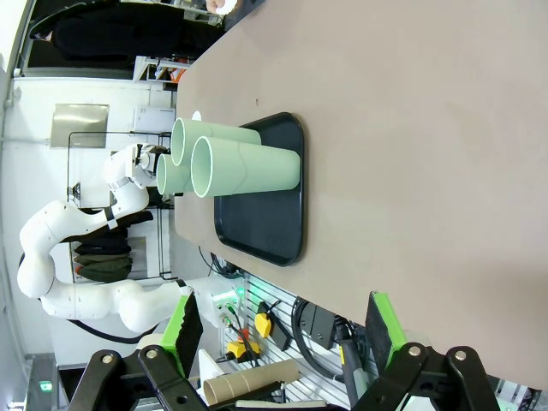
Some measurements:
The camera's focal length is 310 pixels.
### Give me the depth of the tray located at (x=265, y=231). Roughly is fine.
The camera is 60 cm from the tray located at (x=265, y=231).

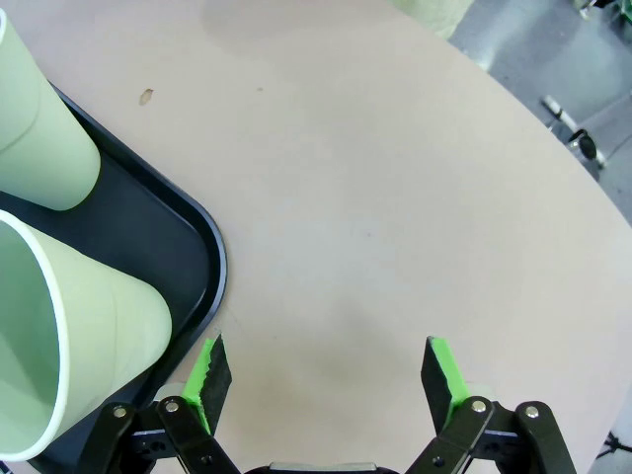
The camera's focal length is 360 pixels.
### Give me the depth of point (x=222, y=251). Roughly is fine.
The camera is 24 cm from point (x=222, y=251).

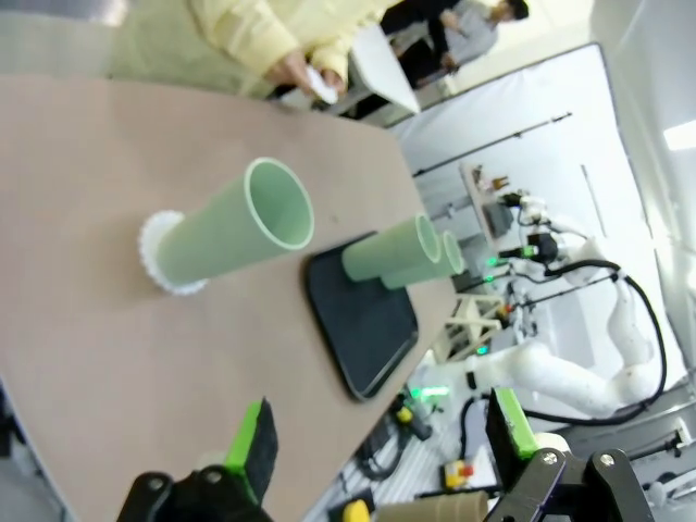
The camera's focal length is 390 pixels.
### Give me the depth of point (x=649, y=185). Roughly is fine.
The camera is 317 cm from point (x=649, y=185).

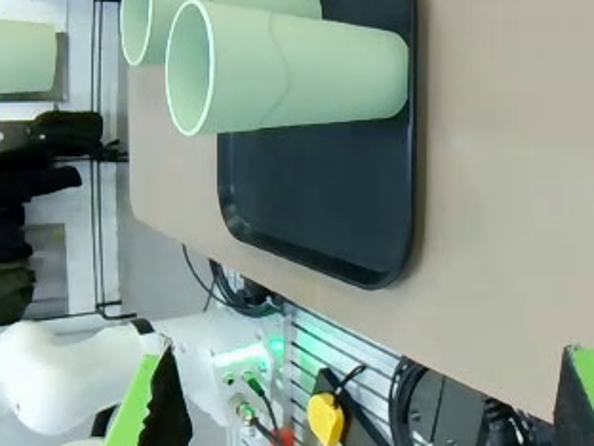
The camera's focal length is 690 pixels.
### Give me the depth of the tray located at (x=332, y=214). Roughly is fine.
The camera is 59 cm from the tray located at (x=332, y=214).

